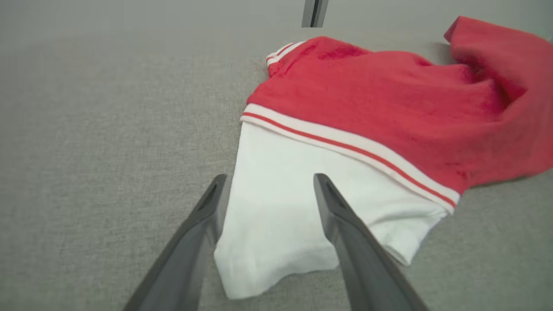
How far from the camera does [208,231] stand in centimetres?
7.5

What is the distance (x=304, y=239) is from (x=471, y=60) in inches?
10.52

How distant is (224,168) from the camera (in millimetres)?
151

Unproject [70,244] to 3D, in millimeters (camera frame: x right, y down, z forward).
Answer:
(-119, 47, 115)

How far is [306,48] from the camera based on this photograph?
214 mm

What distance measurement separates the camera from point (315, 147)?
159 millimetres

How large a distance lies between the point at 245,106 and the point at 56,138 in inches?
6.01

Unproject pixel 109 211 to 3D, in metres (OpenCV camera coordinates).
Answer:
(-0.105, 0.030, 0.127)

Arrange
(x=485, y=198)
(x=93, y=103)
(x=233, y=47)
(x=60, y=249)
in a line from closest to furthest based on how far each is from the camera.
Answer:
(x=60, y=249) < (x=485, y=198) < (x=93, y=103) < (x=233, y=47)

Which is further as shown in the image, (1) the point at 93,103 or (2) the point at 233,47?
(2) the point at 233,47

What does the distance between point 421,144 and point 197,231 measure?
0.149 metres

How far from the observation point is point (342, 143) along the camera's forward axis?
0.510ft

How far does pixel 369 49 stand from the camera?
29.0 centimetres

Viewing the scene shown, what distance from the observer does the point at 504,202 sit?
0.520ft

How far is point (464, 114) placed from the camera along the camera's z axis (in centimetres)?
15.2

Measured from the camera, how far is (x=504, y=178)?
0.155 metres

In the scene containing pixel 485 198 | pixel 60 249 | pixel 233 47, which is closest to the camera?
pixel 60 249

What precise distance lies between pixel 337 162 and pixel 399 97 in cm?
7.4

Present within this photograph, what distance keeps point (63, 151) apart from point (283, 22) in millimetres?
647

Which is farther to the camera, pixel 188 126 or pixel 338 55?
pixel 338 55

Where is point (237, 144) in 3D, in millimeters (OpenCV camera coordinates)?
(-31, -15, 165)

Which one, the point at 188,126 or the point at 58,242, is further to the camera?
the point at 188,126

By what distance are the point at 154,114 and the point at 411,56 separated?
246mm
